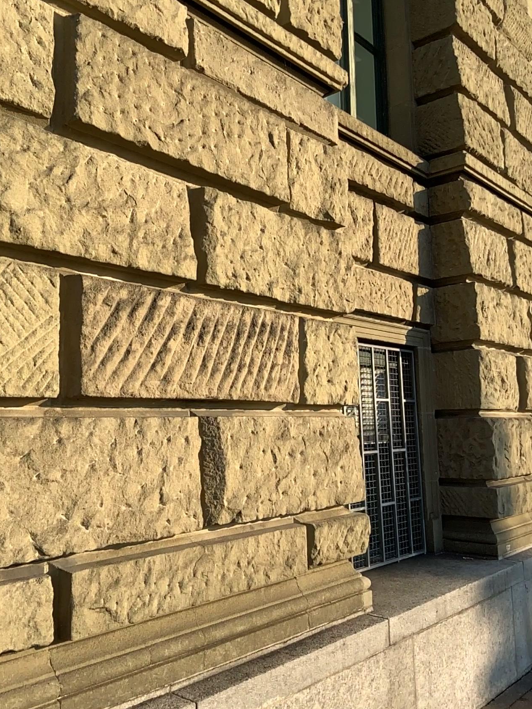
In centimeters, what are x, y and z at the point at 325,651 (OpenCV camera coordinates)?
(27, 134, 309)

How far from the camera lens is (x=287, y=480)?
123 inches

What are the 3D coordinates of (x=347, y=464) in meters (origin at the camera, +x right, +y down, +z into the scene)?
(0.42, 0.56, 3.50)

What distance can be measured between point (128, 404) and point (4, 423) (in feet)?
1.73

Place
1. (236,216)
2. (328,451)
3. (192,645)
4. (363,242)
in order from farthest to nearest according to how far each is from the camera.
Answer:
(363,242)
(328,451)
(236,216)
(192,645)

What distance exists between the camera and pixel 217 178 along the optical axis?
119 inches

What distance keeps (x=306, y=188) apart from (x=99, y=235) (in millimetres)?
1486

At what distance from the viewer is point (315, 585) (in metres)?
3.24

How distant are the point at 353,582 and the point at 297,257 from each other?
1663 mm

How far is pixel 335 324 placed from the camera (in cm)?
362

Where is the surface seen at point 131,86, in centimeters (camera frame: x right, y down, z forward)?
(-54, -107, 265)

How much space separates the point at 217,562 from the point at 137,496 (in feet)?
1.69

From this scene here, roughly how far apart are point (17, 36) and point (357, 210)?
2.61 m

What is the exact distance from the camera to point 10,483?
2.09m

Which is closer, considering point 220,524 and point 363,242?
point 220,524

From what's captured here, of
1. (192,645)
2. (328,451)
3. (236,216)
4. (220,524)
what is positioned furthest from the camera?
(328,451)

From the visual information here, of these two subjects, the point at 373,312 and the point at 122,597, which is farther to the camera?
the point at 373,312

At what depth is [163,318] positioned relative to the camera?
262 cm

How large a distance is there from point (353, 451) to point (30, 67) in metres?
2.35

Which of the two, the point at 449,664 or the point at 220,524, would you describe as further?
the point at 449,664

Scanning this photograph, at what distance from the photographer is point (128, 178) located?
2590 mm

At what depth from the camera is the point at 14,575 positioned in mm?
2097

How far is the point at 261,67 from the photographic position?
345 centimetres
